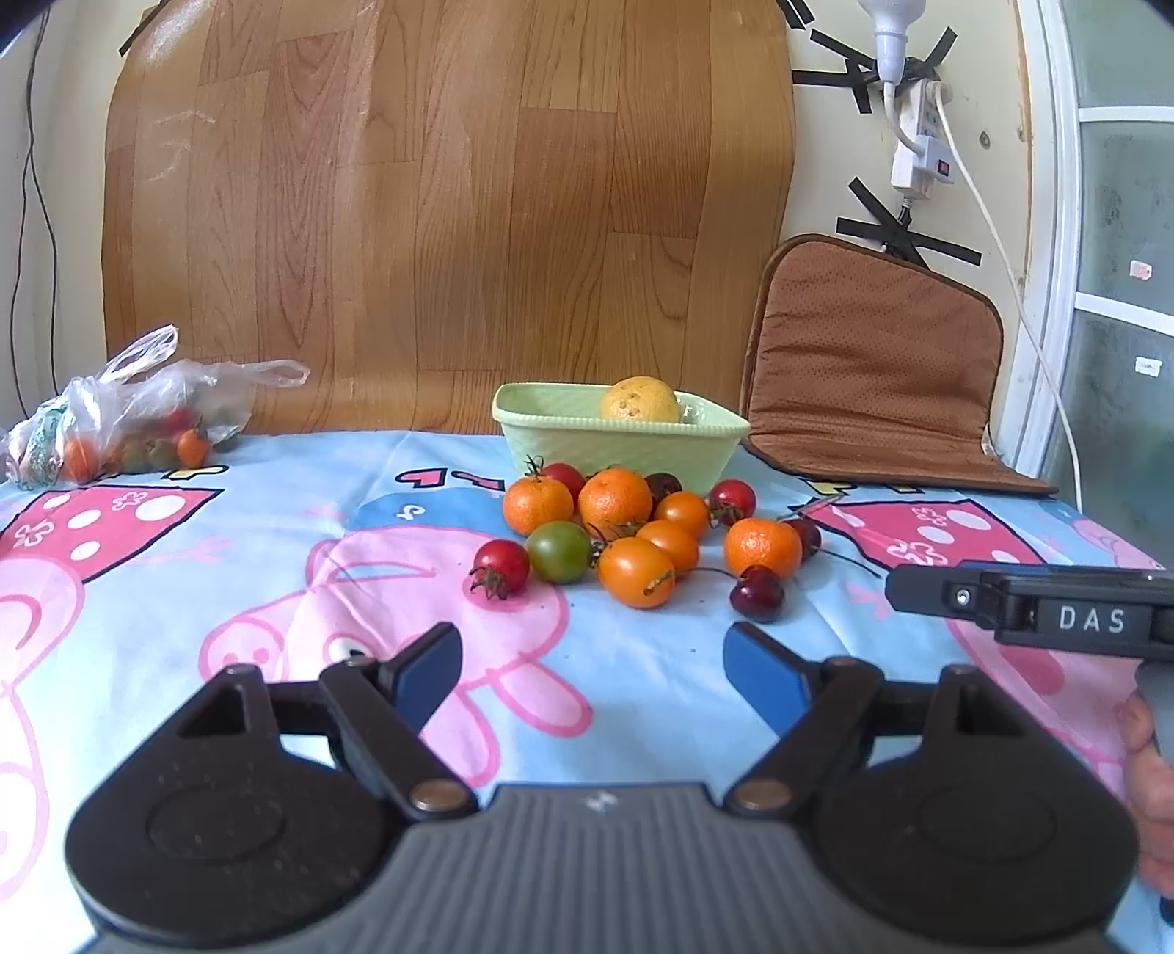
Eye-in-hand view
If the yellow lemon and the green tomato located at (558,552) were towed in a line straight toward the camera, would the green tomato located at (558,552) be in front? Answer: yes
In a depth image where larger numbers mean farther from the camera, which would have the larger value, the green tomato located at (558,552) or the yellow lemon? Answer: the yellow lemon
